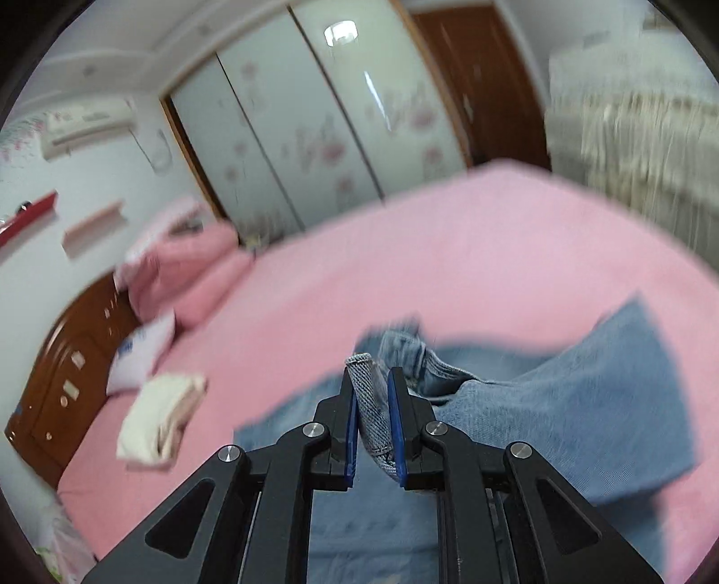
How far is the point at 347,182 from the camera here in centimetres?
224.4

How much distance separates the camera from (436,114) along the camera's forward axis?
1820mm

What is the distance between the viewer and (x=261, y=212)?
8.086 feet

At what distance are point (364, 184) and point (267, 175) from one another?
909 mm

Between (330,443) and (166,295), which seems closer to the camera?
(330,443)

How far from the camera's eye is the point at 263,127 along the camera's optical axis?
6.353 feet

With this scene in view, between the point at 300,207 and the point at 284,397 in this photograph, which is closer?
the point at 284,397

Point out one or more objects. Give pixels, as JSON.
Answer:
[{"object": "brown wooden headboard", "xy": [68, 373]}]

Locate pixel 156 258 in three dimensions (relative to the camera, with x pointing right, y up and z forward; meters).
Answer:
(-1.039, 0.250, 1.044)

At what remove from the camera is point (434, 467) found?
0.231 feet

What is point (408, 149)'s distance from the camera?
2035 millimetres

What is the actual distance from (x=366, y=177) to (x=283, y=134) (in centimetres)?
84.7

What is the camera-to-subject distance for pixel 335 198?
7.675ft

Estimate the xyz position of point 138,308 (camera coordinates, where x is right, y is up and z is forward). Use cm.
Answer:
(-122.5, 0.3, 109.0)

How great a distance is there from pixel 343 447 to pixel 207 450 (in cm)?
59.5

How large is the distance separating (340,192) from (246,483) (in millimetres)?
2499

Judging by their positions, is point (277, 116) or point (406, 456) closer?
point (406, 456)

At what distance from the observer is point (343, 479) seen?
0.069m
